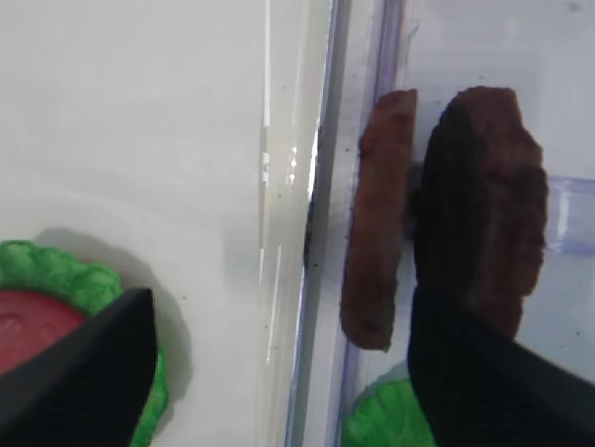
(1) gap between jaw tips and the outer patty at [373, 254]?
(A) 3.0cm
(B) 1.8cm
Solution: A
